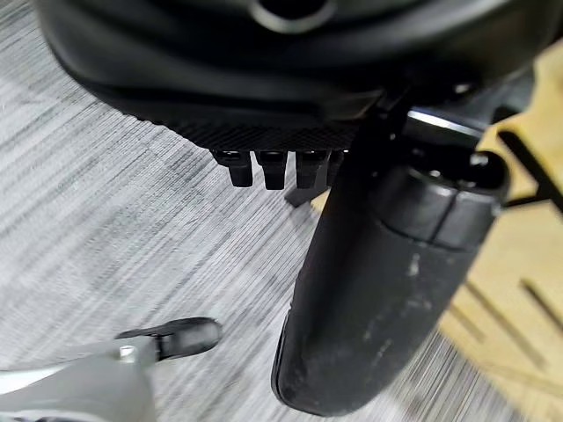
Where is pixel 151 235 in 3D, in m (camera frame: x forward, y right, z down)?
(0.560, -0.301, 0.024)

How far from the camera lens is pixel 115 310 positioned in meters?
0.524

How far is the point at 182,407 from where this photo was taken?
52.9 cm

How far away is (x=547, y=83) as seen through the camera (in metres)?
0.172

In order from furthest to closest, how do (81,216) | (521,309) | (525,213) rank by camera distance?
1. (81,216)
2. (521,309)
3. (525,213)

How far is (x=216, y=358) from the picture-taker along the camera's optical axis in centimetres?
55.8

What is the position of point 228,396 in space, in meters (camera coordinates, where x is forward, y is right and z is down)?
(0.554, -0.138, 0.357)

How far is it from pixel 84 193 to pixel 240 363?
0.476 meters

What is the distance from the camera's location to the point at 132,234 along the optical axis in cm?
55.1

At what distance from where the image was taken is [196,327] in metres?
0.527

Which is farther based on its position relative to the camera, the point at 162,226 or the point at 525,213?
the point at 162,226

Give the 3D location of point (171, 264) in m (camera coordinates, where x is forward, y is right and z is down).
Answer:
(0.562, -0.259, 0.085)

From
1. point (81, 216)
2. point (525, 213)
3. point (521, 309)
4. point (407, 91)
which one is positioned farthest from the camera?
point (81, 216)

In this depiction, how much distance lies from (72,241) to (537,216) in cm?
72.4

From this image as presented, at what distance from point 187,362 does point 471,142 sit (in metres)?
0.627

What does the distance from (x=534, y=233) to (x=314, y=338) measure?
0.325 metres

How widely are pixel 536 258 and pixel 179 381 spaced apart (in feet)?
2.033

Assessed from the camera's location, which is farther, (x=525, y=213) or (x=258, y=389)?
(x=258, y=389)

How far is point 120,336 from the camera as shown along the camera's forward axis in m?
0.518

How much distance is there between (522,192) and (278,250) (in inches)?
18.30

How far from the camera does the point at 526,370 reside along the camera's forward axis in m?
0.561

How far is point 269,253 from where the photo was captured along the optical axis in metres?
0.622

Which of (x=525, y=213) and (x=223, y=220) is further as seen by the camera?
(x=223, y=220)
